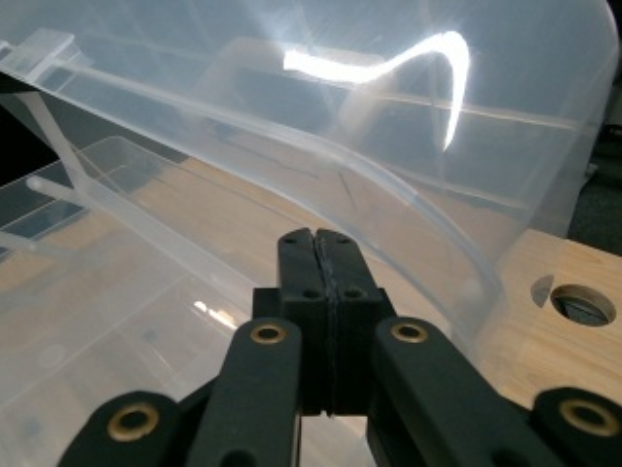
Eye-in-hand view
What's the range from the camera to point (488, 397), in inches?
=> about 2.2in
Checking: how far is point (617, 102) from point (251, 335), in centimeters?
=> about 174.3cm
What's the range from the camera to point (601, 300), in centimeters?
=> about 40.1cm
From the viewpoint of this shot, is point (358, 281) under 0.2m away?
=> yes
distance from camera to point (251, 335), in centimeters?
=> about 6.9cm
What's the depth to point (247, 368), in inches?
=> about 2.4in
